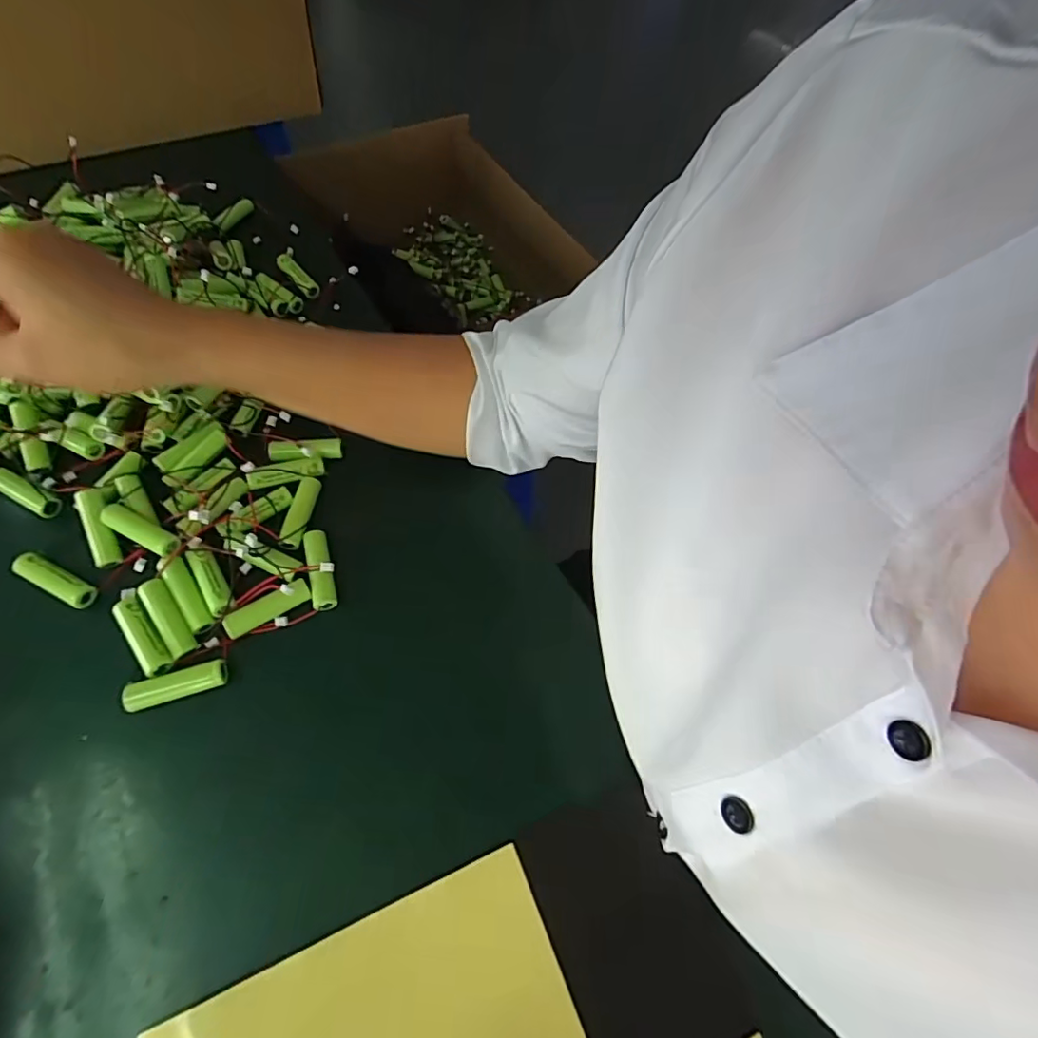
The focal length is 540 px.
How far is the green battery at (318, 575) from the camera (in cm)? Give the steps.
Edge pixels: (315, 529), (326, 610)
Real size ≈ 5.0 cm
Size in pixels = √((326 - 315)² + (610 - 529)²) = 82 px
Depth = focal length · real size / size in pixels = 540 · 5.0 / 82 = 32.9 cm
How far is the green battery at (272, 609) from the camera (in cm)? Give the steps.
Edge pixels: (225, 632), (308, 587)
Real size ≈ 5.6 cm
Size in pixels = √((308 - 225)² + (632 - 587)²) = 94 px
Depth = focal length · real size / size in pixels = 540 · 5.6 / 94 = 32.2 cm
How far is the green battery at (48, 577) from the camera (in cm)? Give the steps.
Edge pixels: (15, 558), (93, 603)
Real size ≈ 5.4 cm
Size in pixels = √((93 - 15)² + (603 - 558)²) = 90 px
Depth = focal length · real size / size in pixels = 540 · 5.4 / 90 = 32.4 cm
